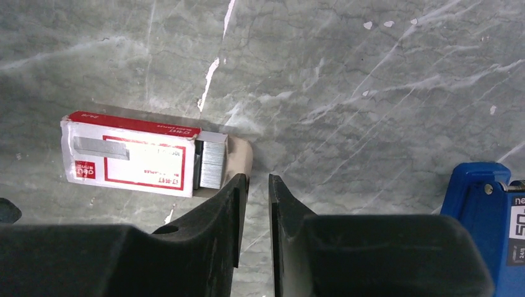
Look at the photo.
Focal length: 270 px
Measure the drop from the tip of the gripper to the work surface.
The drop is 1.8cm.
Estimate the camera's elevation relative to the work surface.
The camera is at 15.0cm.
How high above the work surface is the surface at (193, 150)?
Its height is 1.7cm.
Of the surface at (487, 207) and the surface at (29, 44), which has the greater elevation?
It's the surface at (487, 207).
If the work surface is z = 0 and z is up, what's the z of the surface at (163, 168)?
Its height is 1.6cm.
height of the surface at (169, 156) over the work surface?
Its height is 1.6cm.
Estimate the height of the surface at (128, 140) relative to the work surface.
It's 1.6cm up.
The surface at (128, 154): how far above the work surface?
It's 1.6cm up.
